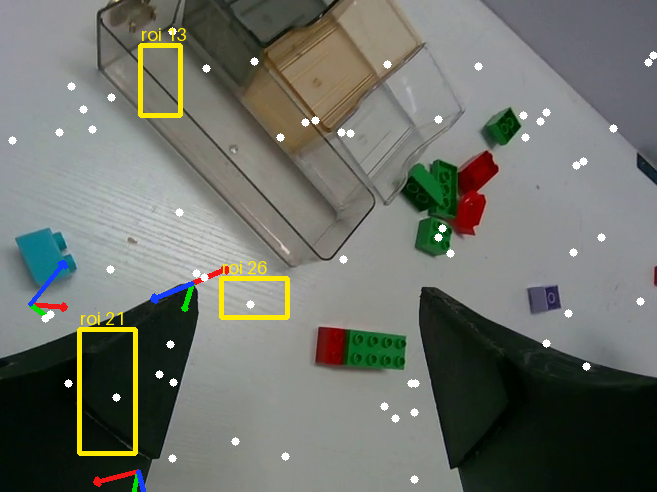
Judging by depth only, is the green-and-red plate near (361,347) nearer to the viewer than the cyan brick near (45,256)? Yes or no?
No.
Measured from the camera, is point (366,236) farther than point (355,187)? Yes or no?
Yes.
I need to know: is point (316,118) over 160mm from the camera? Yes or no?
Yes.
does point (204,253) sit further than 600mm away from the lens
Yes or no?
No.
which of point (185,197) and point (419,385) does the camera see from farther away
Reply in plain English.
Looks like point (419,385).
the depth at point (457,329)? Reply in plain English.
The depth is 107mm.
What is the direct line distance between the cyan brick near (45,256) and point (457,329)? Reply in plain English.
That's roughly 260mm.
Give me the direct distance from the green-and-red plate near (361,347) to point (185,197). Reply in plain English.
My estimate is 197mm.
